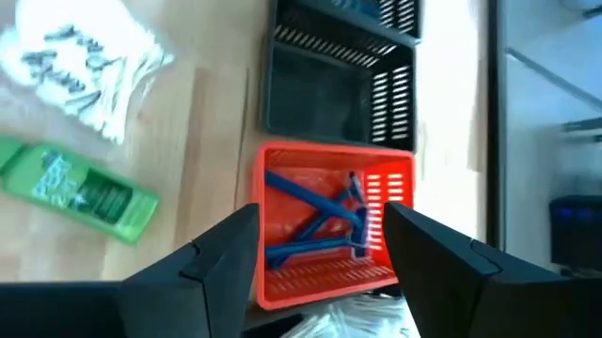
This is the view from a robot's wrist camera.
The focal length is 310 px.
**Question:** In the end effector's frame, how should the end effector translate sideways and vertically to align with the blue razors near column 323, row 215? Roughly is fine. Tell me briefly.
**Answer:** Go 0.01 m right and 0.08 m down.

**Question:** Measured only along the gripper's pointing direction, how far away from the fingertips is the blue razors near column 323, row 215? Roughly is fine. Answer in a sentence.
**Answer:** Moving straight along its axis, the tool tip reaches the level of the blue razors near column 323, row 215 after 0.16 m.

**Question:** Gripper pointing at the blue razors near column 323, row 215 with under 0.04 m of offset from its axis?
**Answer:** No

